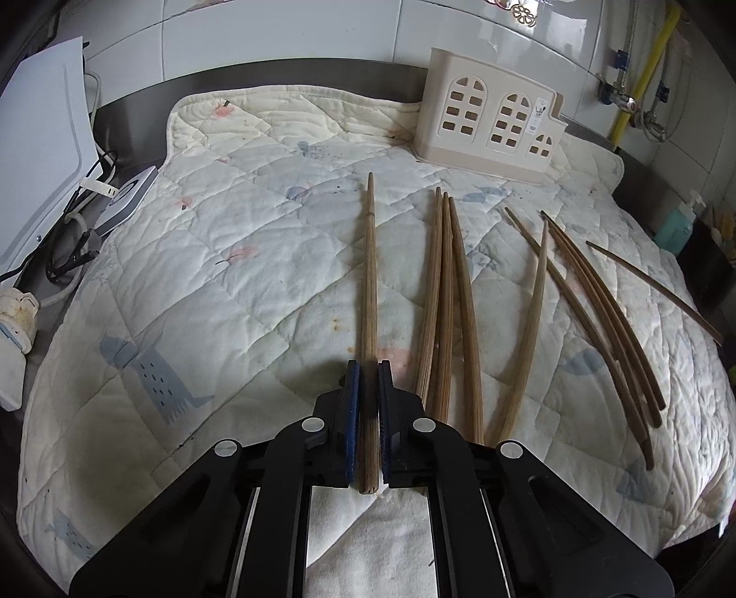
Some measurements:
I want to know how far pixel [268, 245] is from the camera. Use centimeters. 17.6 cm
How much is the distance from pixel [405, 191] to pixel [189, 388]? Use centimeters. 22.7 cm
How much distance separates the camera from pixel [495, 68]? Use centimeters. 20.4 cm
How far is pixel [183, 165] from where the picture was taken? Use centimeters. 25.6 cm
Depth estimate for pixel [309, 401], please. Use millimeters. 114 mm
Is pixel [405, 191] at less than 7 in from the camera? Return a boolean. false
